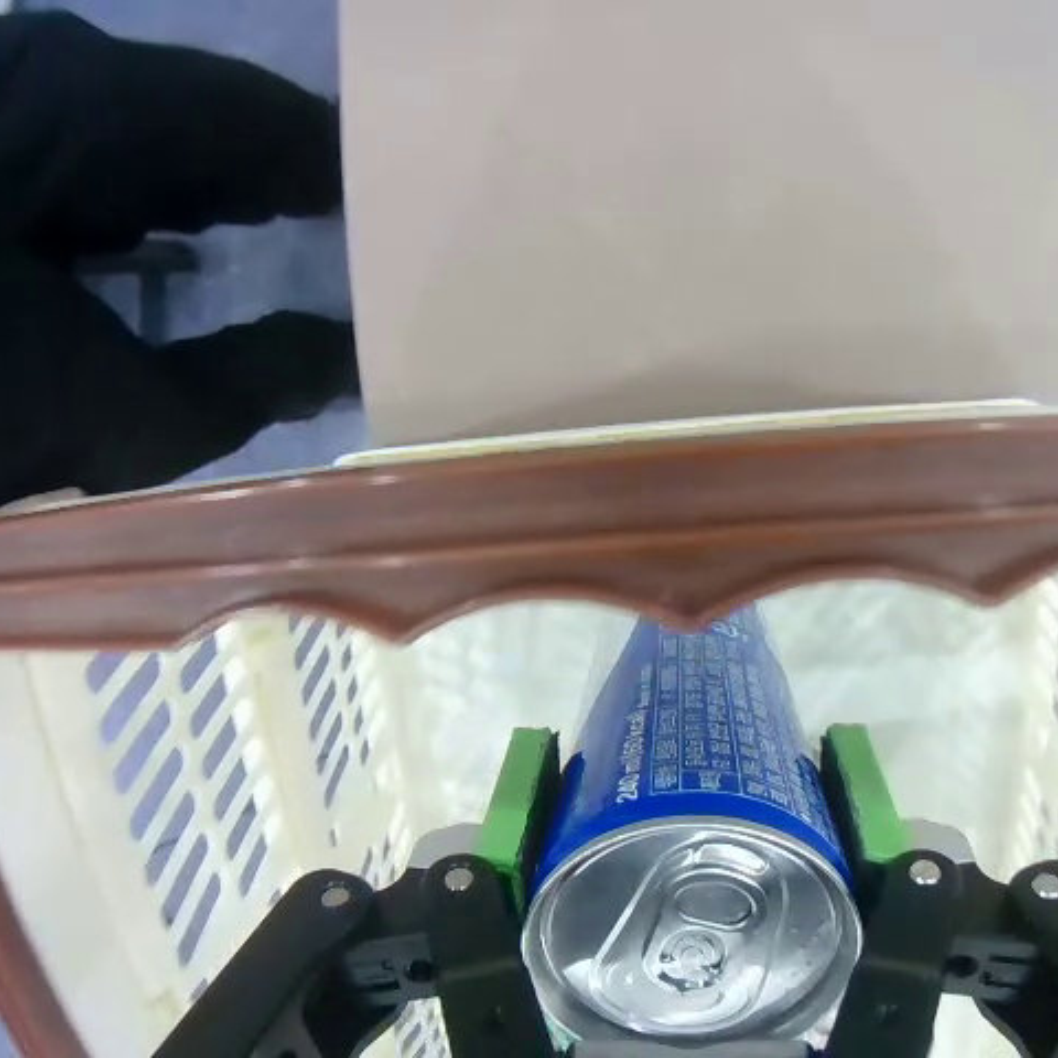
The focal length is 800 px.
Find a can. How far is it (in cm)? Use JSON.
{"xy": [695, 915], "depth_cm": 9.9}
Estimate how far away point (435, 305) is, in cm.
26.6
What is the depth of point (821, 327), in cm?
25.5
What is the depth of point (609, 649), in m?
0.281
